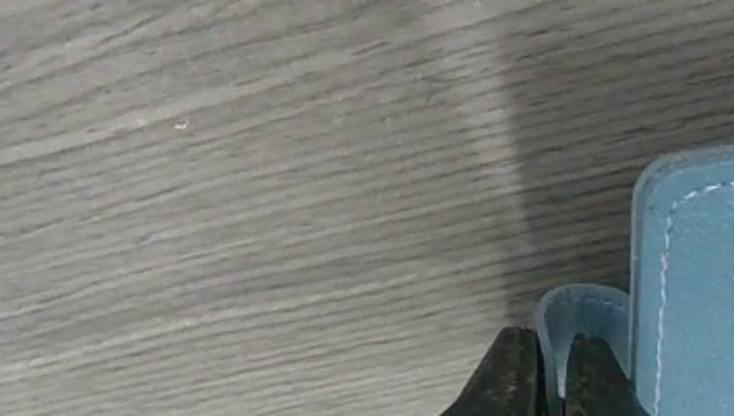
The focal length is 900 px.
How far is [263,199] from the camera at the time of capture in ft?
0.48

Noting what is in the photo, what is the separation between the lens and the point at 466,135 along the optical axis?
134 mm

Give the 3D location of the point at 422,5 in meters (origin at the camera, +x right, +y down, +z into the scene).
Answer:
(0.008, -0.028, 0.126)

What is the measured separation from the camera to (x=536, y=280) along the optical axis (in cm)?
14.5

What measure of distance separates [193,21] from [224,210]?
0.099 feet

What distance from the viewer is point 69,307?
162 mm

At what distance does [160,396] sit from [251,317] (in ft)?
0.09

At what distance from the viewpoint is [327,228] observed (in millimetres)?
147

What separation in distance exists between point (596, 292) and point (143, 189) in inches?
2.88

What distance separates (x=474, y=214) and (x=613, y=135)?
0.03 meters

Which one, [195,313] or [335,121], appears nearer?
[335,121]

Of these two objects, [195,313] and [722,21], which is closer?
[722,21]

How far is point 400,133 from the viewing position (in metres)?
0.14

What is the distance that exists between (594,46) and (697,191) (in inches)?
1.01

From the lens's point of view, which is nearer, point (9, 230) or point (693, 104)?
point (693, 104)

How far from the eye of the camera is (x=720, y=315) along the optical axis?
13.1cm

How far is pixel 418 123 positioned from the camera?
135 millimetres

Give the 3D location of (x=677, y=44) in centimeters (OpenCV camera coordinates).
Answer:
(4.4, -2.3, 12.2)

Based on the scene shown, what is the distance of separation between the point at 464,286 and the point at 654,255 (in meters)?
0.03

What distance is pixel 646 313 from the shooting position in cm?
13.3

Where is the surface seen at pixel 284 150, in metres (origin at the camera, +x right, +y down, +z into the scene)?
(-0.012, -0.009, 0.141)
